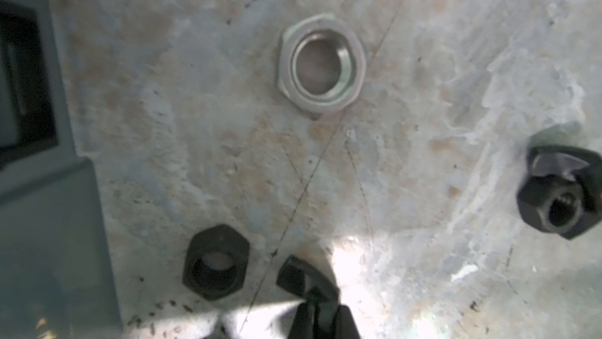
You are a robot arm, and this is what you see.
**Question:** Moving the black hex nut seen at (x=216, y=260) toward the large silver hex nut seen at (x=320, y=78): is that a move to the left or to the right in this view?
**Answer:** right

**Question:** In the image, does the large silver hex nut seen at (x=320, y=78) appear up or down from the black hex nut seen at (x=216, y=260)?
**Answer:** up

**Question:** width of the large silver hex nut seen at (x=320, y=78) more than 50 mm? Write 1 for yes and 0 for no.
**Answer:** 0

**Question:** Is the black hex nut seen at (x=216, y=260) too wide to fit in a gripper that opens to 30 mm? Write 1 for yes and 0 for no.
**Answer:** 0

